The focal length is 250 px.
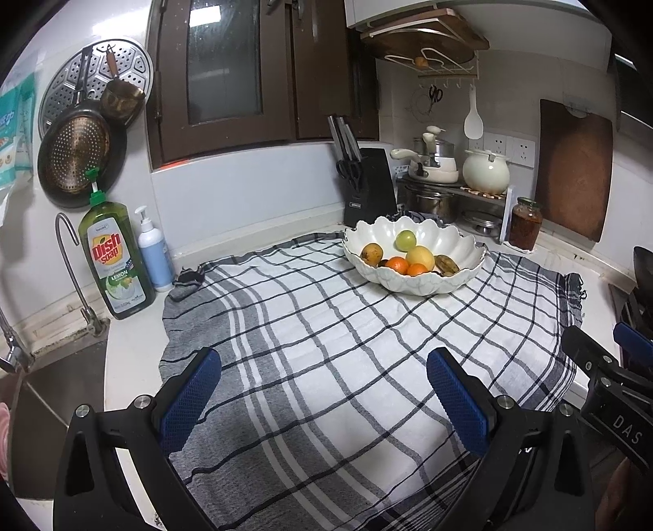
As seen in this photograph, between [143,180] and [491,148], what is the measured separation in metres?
1.015

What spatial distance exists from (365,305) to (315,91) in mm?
658

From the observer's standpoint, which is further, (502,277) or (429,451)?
(502,277)

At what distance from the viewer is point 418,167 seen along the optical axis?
70.9 cm

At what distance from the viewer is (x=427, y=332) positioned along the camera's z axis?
0.338 meters

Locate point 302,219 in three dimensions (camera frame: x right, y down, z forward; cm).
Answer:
(-6.0, -16.2, 68.6)

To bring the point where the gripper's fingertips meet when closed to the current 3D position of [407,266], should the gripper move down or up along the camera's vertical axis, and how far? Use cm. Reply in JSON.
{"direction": "up", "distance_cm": 5.4}

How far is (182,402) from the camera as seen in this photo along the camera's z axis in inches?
2.68

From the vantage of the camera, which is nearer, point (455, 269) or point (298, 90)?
point (455, 269)

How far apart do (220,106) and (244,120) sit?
0.078m

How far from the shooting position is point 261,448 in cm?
20.2

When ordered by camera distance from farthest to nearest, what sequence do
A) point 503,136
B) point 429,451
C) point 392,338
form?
point 503,136 > point 392,338 > point 429,451

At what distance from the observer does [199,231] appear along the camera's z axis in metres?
0.541

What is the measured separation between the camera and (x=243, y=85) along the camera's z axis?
477mm

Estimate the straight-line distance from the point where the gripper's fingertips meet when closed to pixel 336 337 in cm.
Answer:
21.9

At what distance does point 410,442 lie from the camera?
200 millimetres

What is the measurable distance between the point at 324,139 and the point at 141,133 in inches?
21.33

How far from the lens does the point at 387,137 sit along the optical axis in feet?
2.656

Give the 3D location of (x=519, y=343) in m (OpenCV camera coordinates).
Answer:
(0.298, 0.100, 0.287)

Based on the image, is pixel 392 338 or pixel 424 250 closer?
pixel 392 338

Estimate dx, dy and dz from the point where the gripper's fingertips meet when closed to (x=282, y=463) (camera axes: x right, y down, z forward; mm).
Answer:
(-39, 143, 58)

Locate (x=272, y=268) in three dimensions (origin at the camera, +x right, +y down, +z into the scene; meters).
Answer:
(-0.110, -0.018, 0.526)

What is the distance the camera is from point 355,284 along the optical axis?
461mm

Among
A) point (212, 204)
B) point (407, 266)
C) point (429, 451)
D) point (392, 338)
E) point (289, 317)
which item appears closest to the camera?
point (429, 451)

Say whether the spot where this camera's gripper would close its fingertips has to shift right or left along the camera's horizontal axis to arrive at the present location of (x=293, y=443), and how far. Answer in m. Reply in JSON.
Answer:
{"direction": "left", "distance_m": 0.030}

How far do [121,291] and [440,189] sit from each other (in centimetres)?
87.4

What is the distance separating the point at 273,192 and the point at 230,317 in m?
0.369
